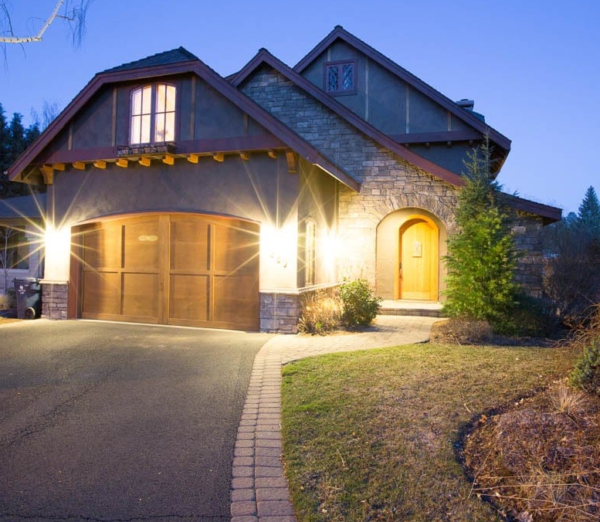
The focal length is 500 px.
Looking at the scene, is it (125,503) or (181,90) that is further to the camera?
(181,90)

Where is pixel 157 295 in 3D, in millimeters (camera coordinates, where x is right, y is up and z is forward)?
(-3311, -797, 11609)

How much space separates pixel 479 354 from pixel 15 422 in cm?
638

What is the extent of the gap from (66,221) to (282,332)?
613 centimetres

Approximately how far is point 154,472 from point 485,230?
26.8 ft

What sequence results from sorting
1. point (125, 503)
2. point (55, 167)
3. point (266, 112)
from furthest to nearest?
point (55, 167) > point (266, 112) > point (125, 503)

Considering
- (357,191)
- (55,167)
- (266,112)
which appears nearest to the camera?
(266,112)

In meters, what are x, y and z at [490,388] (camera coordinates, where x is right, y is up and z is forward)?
(2.22, -1.48, 5.85)

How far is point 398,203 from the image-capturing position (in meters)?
14.2

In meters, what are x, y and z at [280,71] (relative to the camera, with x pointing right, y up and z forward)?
(-0.60, 5.93, 15.67)

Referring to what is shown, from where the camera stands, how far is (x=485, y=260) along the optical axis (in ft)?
33.0

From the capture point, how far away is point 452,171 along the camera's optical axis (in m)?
15.8

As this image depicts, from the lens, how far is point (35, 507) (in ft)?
11.2

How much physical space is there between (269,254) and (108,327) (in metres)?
3.95

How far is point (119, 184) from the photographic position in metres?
11.8

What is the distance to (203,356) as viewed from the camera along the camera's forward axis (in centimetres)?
823

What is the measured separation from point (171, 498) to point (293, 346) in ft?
17.8

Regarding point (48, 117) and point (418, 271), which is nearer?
point (418, 271)

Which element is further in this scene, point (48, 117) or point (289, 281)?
point (48, 117)

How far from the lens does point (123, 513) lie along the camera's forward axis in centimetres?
332

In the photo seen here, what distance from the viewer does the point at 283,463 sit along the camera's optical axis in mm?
4031

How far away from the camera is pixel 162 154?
10.7 m

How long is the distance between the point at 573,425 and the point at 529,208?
9.31 meters
